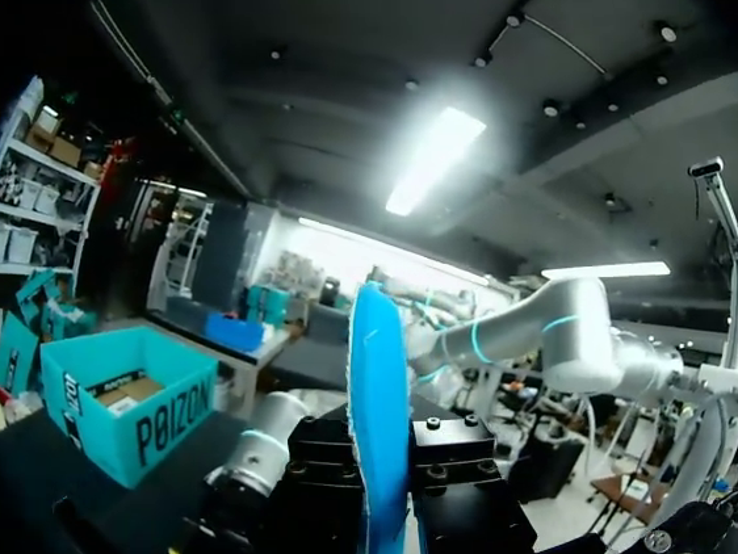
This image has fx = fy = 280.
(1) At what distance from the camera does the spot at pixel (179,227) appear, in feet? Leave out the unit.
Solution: 12.6
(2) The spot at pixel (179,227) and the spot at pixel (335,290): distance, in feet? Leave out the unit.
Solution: 11.5
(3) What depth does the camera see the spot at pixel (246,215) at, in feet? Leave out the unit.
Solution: 5.7
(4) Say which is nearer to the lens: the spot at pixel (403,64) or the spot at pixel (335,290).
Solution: spot at pixel (403,64)
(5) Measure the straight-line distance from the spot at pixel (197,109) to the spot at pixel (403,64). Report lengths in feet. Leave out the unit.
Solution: 8.8
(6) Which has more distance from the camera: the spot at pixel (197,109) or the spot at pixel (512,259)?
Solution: spot at pixel (512,259)
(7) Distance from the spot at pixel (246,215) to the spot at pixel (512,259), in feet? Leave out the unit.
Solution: 19.5
